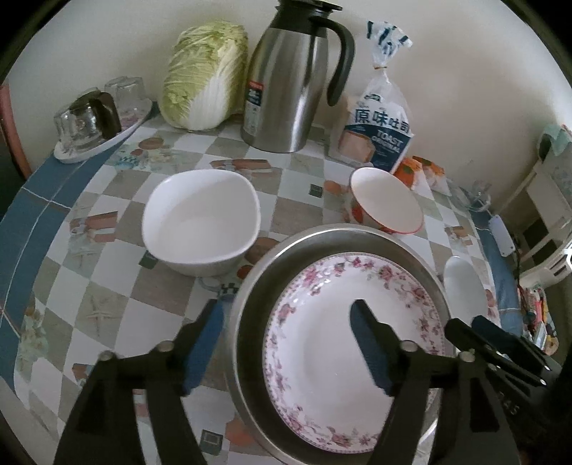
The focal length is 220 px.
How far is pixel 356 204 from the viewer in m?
0.239

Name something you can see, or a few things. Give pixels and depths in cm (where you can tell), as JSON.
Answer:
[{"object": "cabbage", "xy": [204, 75], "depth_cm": 23.7}, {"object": "wide steel basin", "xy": [250, 322], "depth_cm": 14.7}, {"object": "steel jug", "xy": [290, 82], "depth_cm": 25.8}, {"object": "red-rimmed bowl", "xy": [386, 200], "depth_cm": 29.9}, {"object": "pink-flowered plate", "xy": [322, 322], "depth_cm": 18.8}, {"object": "small tray", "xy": [90, 153]}]

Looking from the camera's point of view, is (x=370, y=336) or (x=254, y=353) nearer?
(x=370, y=336)

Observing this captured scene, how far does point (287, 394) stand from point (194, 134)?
41.4 cm

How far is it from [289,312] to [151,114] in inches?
19.62

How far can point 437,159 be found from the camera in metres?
0.446

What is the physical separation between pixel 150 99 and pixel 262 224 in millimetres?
492

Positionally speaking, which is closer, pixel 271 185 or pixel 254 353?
pixel 254 353

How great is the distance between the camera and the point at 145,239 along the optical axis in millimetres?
157

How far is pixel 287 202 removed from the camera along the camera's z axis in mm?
295

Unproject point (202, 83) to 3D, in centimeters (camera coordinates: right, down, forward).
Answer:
(-12.5, -24.6, 24.8)

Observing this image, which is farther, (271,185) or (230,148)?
(230,148)

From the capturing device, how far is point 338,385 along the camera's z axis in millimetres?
162

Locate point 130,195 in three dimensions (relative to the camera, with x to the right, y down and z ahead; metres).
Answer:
(-0.218, -0.072, 0.249)

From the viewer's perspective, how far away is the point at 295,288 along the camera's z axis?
0.173 meters

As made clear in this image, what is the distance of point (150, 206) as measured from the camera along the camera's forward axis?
0.179 metres

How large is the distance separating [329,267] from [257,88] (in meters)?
0.280

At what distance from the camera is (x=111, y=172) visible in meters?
0.261
